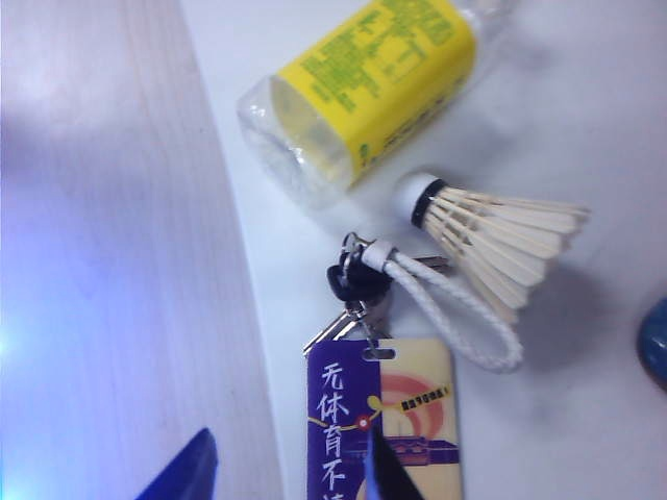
Along the camera's viewing axis, the spot at <238, 333> is 0.286 m out.
The camera is separated from the spot at <574, 117> by 0.275 m.
The depth of the spot at <475, 440> is 0.225 m.
When the spot at <595, 405> and the spot at <143, 32> are compared by distance to the camera, the closer is the spot at <595, 405>.
The 3D distance between the spot at <238, 333> and the spot at <143, 32> comes to 0.224 m.
Measured point to point, the spot at <595, 405> and the spot at <365, 349> are 0.116 m apart.
As for the spot at <365, 349> and the spot at <64, 22>, the farther away is the spot at <64, 22>.
The spot at <574, 117> and the spot at <64, 22> are 0.346 m apart.
